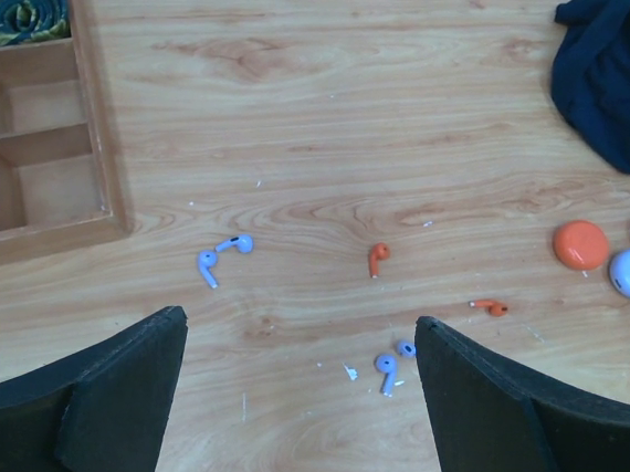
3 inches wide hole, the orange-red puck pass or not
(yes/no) yes
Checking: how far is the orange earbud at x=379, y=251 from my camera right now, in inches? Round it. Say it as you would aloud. fifteen inches
